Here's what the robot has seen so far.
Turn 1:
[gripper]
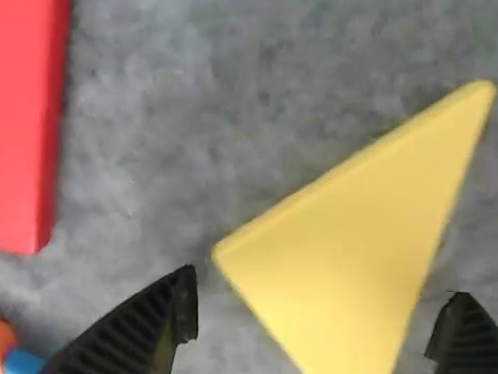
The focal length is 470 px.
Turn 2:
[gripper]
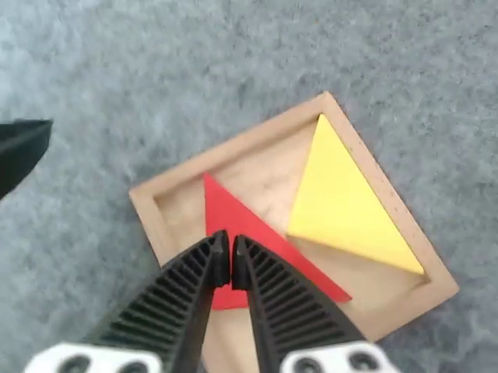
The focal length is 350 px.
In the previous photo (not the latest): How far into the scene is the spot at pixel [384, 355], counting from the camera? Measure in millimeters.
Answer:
Roughly 121 mm
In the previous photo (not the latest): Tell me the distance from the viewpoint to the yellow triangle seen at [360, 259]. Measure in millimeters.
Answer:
Roughly 113 mm
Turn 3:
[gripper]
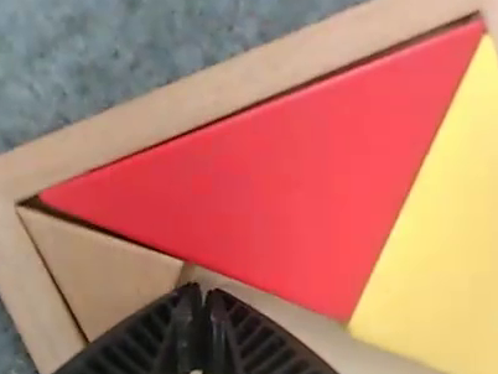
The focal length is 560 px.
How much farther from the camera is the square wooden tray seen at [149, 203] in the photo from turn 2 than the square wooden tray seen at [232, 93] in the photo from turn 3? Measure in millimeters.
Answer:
71 mm
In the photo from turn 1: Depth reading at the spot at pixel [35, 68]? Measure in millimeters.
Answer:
Roughly 99 mm
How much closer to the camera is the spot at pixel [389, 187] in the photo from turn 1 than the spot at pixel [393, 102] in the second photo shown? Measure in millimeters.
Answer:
95 mm
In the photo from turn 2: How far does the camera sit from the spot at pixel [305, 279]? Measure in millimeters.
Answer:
Roughly 99 mm
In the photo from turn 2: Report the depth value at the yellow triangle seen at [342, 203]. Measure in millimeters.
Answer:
Roughly 180 mm
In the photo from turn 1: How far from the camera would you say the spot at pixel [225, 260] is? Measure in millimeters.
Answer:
Roughly 114 mm
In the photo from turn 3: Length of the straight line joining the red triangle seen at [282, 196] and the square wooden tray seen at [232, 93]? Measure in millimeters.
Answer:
Roughly 23 mm
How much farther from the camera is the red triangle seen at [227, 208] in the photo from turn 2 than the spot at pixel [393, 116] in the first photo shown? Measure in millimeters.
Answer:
75 mm
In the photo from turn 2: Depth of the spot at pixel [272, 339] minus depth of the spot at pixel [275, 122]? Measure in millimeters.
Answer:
Roughly -116 mm
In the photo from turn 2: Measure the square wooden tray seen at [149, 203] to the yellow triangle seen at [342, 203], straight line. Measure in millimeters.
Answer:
Roughly 101 mm
